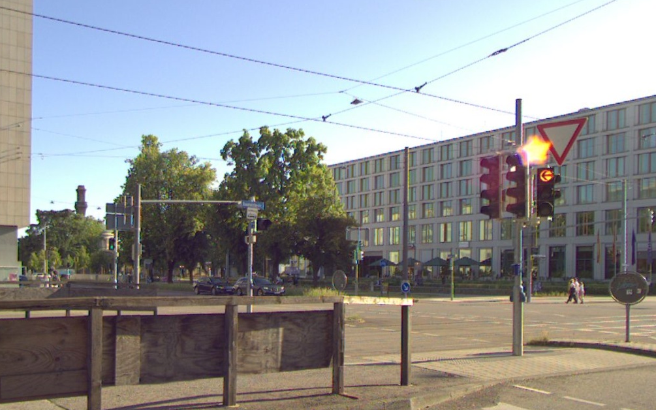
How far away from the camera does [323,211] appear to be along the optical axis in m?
59.0

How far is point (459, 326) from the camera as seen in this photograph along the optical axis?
1754 centimetres

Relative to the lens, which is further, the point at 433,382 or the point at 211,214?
the point at 211,214

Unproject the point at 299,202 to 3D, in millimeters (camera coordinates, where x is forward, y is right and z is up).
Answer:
(59703, -2784, 212)

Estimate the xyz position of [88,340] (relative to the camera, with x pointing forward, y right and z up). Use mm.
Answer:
(5327, -2099, -1134)

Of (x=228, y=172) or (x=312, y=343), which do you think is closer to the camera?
(x=312, y=343)

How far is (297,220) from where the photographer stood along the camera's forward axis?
194 ft

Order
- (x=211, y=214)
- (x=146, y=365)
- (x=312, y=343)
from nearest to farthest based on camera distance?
(x=146, y=365) → (x=312, y=343) → (x=211, y=214)

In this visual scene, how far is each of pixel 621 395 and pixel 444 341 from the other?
5.59 meters

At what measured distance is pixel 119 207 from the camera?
33753mm

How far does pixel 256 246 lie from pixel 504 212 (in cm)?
6074

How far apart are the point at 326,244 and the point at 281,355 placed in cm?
5369

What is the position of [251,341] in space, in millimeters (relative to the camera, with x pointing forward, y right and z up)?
(6570, -797, -1360)

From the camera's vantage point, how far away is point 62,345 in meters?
5.26

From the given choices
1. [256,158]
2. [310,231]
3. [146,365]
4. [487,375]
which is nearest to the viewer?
[146,365]

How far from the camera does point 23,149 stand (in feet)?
121

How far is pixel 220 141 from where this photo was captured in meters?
66.5

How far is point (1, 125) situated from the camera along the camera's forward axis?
119 ft

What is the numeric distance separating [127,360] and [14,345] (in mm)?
1029

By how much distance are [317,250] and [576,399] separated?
174ft

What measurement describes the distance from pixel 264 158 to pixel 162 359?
59018 mm

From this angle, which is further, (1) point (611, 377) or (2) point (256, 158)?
(2) point (256, 158)

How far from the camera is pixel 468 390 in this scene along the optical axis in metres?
8.14
